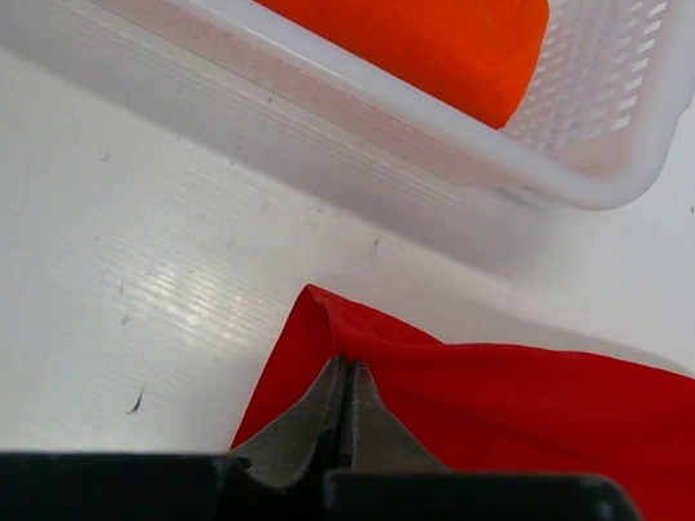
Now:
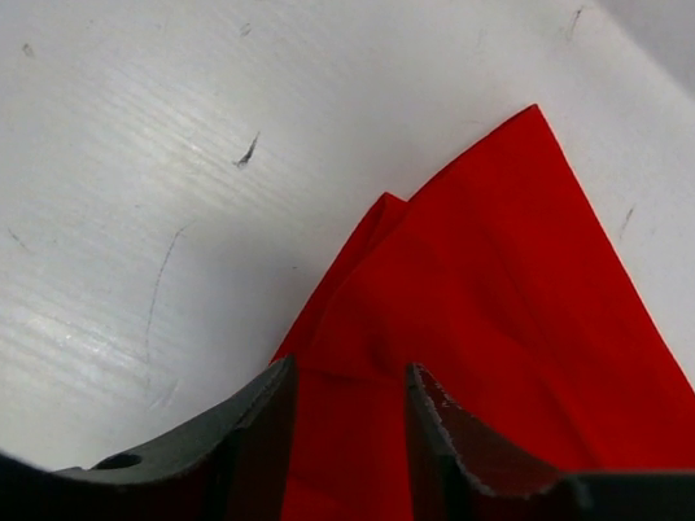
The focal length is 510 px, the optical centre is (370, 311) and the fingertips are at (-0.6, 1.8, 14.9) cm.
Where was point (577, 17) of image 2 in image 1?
[376, 245]
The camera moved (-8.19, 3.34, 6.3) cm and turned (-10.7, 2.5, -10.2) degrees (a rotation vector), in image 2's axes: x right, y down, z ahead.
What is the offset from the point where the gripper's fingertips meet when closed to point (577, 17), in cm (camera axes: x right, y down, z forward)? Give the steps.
In image 1: (376, 245)
Lens distortion: small
Without the rotation = (376, 245) rotated by (10.7, -2.5, 10.2) degrees = (374, 145)
Disparity in x = 374 - 577 = -203 px
Pixels from centre = 374 - 370 = 4 px
Depth = (focal length * move right - pixels from centre * move ahead) / disparity = (510 * (-8.19) - 4 * 6.3) / (-203) = (-4176.9 - 25.2) / (-203) = -4202.1 / (-203) = 20.7 cm
Right of the camera: about 8.6 cm
Down from the camera: about -12.1 cm
Offset = (right, down, depth) - fingertips = (8.6, -12.1, 20.7) - (-0.6, 1.8, 14.9) = (9.2, -13.9, 5.8) cm
Would the fingertips close on that exact spot? no
